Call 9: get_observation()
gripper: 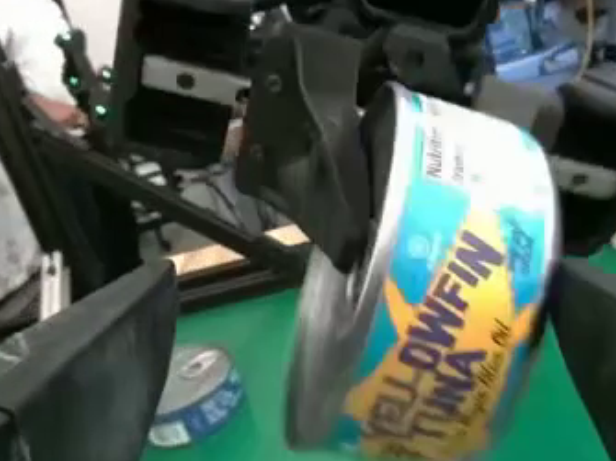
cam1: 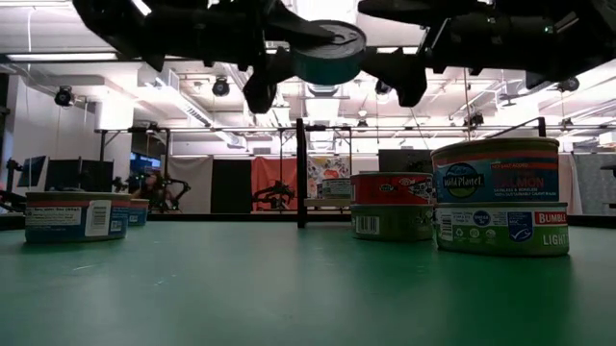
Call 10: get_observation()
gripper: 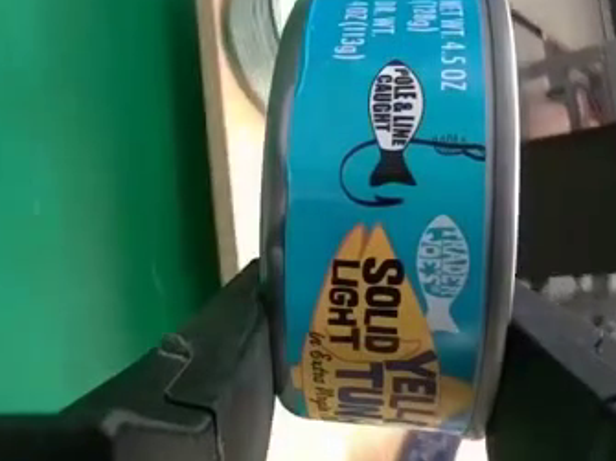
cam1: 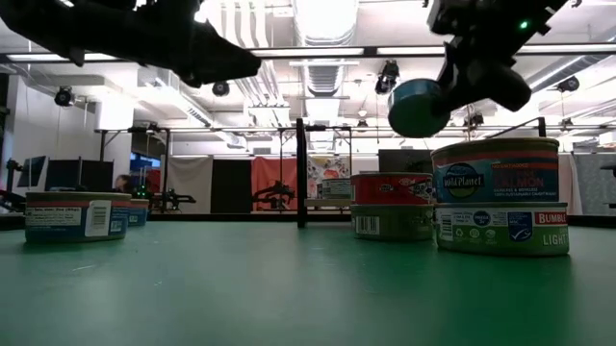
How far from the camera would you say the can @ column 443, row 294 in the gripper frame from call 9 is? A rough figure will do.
0.10 m.
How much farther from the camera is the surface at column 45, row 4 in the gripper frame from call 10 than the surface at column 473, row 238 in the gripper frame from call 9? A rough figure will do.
0.15 m.
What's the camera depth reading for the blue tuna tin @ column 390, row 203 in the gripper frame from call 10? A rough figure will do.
0.08 m.
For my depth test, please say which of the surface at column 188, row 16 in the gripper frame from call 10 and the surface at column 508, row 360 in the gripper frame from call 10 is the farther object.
The surface at column 188, row 16 in the gripper frame from call 10.
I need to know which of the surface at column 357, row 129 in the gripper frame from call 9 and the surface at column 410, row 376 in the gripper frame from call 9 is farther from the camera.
The surface at column 357, row 129 in the gripper frame from call 9.
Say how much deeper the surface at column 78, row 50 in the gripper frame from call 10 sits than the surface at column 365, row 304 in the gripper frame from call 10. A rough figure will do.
0.17 m.
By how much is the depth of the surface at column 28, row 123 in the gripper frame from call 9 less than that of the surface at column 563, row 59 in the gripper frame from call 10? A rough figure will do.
2.41 m.
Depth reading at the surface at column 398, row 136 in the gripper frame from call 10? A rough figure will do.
0.08 m.
